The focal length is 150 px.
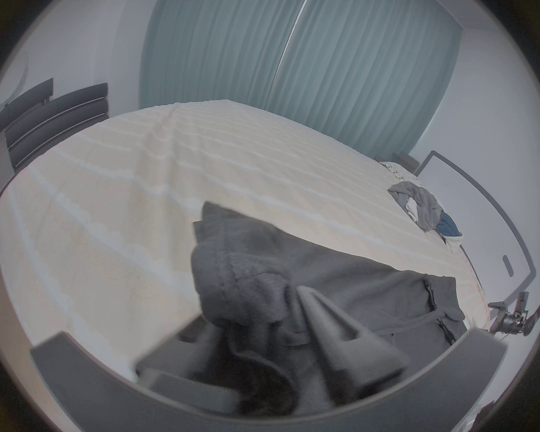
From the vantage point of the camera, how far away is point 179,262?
112mm

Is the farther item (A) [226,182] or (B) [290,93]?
(B) [290,93]

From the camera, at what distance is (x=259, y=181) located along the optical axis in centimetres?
24.5

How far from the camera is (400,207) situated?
46.0 cm

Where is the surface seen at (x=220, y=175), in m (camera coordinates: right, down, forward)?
(-0.077, -0.064, 0.223)

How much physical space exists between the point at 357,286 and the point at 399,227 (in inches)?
12.18

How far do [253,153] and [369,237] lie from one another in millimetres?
299

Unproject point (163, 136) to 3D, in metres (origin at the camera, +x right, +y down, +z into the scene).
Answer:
(-0.235, -0.177, 0.259)

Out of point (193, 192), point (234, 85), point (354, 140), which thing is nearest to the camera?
point (193, 192)

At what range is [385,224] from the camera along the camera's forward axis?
0.306 meters

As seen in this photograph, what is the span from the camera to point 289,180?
0.284 meters

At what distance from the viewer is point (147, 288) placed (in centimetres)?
8.7

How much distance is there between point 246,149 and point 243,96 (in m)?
1.329

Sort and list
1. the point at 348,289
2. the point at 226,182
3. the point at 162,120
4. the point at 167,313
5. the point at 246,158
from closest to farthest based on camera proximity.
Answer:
1. the point at 167,313
2. the point at 348,289
3. the point at 226,182
4. the point at 246,158
5. the point at 162,120

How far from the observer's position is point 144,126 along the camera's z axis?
10.77 inches

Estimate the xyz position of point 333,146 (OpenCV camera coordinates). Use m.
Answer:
(0.369, -0.403, 0.776)

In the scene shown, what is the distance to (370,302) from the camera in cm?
14.0

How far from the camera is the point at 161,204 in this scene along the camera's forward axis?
0.147 m

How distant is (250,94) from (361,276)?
161.5 cm

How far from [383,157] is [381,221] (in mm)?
1637

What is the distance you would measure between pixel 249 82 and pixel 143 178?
4.953 ft

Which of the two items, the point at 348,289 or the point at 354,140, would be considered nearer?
the point at 348,289

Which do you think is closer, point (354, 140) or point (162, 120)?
point (162, 120)
